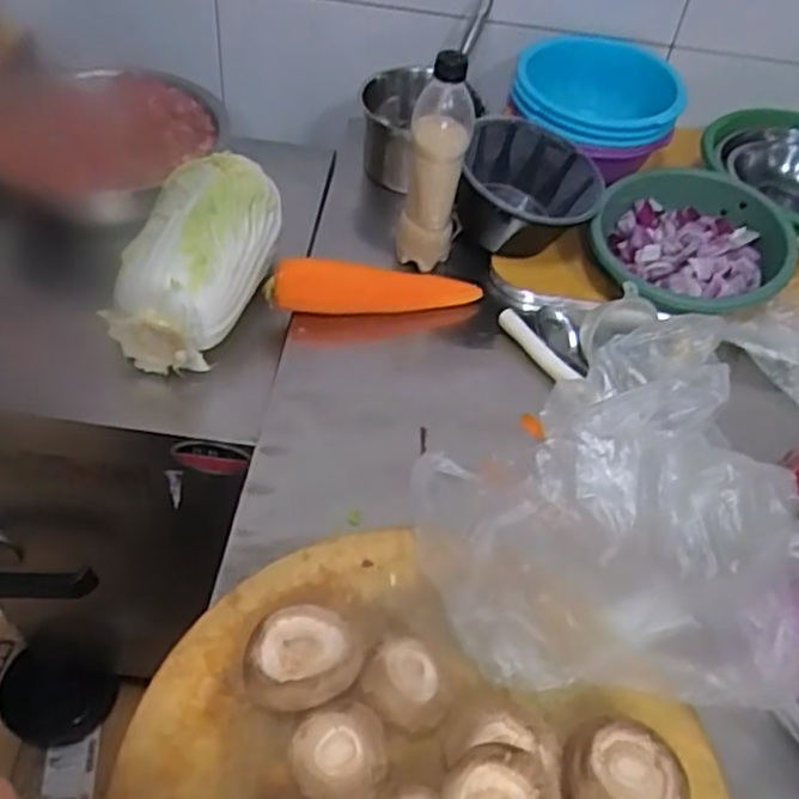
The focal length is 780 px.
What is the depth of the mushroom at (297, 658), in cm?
48.1
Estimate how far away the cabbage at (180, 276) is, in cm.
77.0
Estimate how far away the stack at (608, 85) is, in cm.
94.9
